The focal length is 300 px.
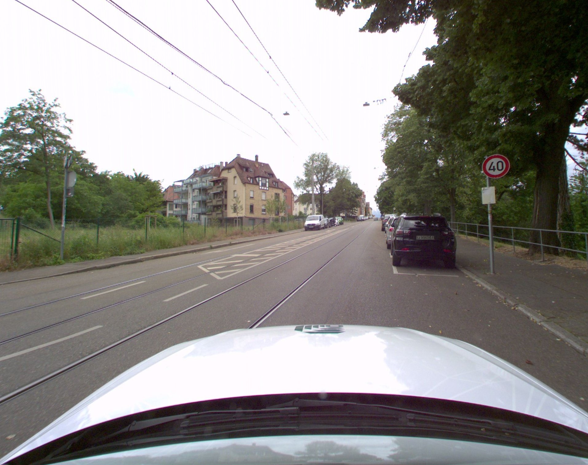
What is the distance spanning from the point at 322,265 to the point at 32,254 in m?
9.48

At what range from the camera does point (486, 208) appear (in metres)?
37.5

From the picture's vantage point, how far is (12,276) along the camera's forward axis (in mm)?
9066

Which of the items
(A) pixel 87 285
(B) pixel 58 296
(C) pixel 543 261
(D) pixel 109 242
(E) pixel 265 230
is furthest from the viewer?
(E) pixel 265 230

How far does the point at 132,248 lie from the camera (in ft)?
45.1

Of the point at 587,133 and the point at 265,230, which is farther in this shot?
the point at 265,230

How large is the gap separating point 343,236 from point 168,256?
40.3 ft

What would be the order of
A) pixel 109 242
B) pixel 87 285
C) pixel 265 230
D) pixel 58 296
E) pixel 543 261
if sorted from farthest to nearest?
pixel 265 230
pixel 109 242
pixel 543 261
pixel 87 285
pixel 58 296

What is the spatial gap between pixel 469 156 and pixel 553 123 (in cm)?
264

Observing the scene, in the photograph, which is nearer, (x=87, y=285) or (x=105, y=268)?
(x=87, y=285)

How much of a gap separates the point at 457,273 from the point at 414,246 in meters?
1.28

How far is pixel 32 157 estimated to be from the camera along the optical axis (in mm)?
34696

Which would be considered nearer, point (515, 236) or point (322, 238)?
point (515, 236)

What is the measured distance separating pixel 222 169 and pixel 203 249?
55.6 meters

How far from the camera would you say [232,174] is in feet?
216

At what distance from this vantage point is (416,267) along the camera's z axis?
8.67 meters

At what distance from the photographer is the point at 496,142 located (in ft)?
31.9

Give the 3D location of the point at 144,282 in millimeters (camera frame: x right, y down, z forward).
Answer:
(-3613, 1185, 7629)

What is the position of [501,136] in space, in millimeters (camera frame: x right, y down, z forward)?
(6512, -2949, 8656)

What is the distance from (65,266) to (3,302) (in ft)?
14.4

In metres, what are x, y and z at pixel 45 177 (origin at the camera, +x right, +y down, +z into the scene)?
(-28.00, -6.28, 35.57)

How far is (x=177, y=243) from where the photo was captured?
16511mm

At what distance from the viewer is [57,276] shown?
30.6 ft
